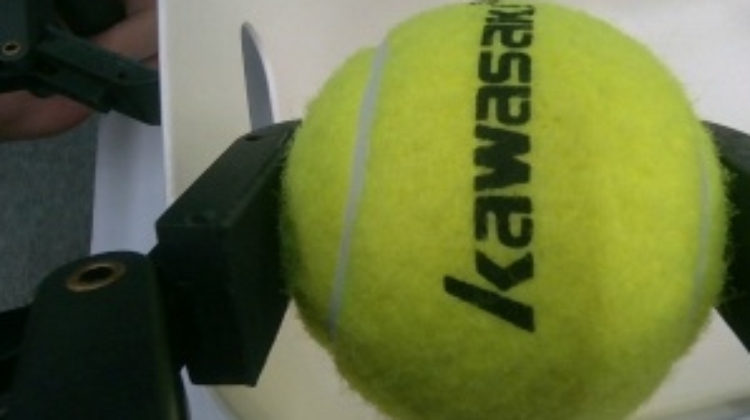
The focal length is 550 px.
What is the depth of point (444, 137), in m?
0.071
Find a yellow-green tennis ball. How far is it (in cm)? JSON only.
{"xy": [504, 192], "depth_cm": 6.8}
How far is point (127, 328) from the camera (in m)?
0.061
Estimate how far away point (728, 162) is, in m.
0.089
